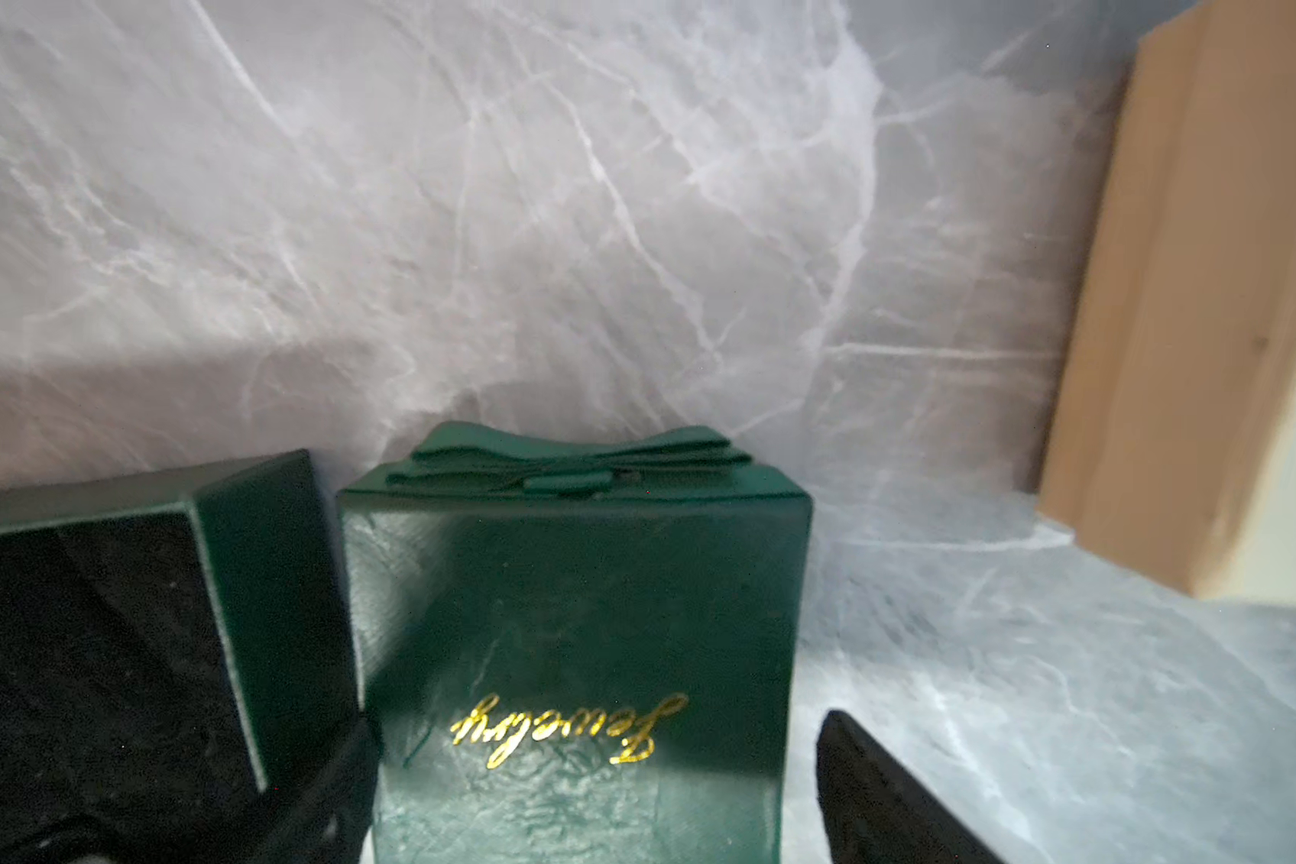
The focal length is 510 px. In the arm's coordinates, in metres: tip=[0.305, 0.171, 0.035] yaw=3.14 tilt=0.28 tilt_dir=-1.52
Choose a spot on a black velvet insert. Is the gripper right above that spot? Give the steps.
Black velvet insert: at (52, 676)
Spot straight below the gripper: (597, 740)
Error right in the picture ~ -0.102 m
Error up in the picture ~ 0.010 m
Picture right, in the arm's axes = (cos(yaw), sin(yaw)) = (cos(3.14), sin(3.14)) = (-1.000, 0.002)
Picture up, in the arm's axes = (-sin(yaw), cos(yaw)) = (-0.002, -1.000)
Move = error right * picture right + error up * picture up = -0.102 * (-1.000, 0.002) + 0.010 * (-0.002, -1.000) = (0.102, -0.010) m
Target = tip + move = (0.305, 0.171) + (0.102, -0.010) = (0.407, 0.161) m
Length of the move = sqrt(0.102**2 + (-0.010)**2) = 0.102 m
Lined up (within 0.02 m)? 0.102 >= 0.02, so no
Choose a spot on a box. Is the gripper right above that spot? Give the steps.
Box: at (515, 807)
Spot straight below the gripper: (597, 740)
Error right in the picture ~ -0.015 m
Error up in the picture ~ -0.008 m
Picture right, in the arm's axes = (cos(yaw), sin(yaw)) = (cos(3.14), sin(3.14)) = (-1.000, 0.002)
Picture up, in the arm's axes = (-sin(yaw), cos(yaw)) = (-0.002, -1.000)
Move = error right * picture right + error up * picture up = -0.015 * (-1.000, 0.002) + (-0.008) * (-0.002, -1.000) = (0.015, 0.008) m
Target = tip + move = (0.305, 0.171) + (0.015, 0.008) = (0.320, 0.179) m
Length of the move = sqrt(0.015**2 + 0.008**2) = 0.017 m
Lined up (within 0.02 m)? 0.017 < 0.02, so yes
